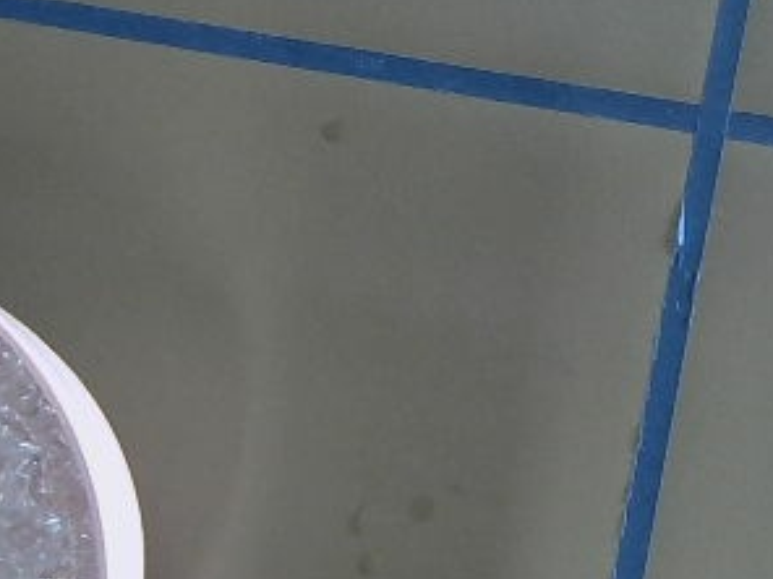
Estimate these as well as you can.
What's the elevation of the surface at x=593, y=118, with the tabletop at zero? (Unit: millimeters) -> 0
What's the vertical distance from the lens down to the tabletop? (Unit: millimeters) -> 412
